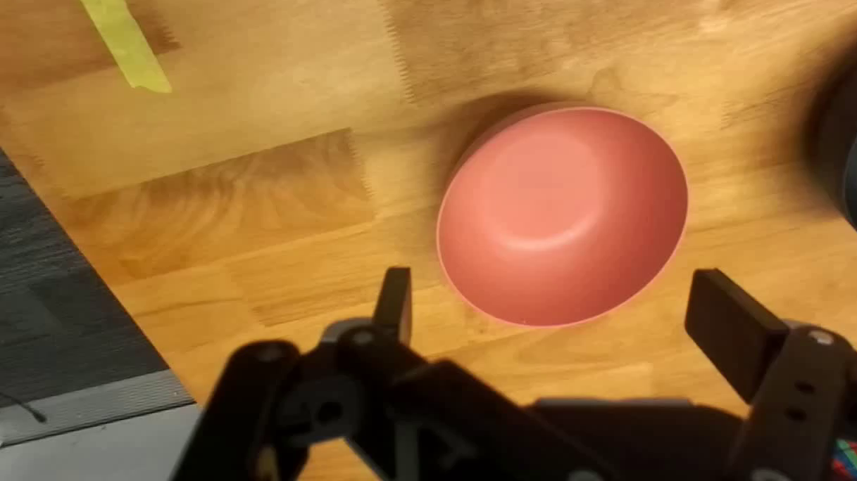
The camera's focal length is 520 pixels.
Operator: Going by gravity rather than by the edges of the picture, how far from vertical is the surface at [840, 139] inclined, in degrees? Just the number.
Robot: 14
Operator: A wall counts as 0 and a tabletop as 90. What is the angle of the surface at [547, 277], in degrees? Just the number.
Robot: 26
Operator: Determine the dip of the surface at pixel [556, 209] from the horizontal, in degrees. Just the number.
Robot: 1
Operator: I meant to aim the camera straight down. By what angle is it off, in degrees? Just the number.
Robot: 32
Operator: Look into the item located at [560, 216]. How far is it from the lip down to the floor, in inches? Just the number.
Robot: 2.3
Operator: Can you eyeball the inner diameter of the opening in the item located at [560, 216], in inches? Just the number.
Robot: 6.2
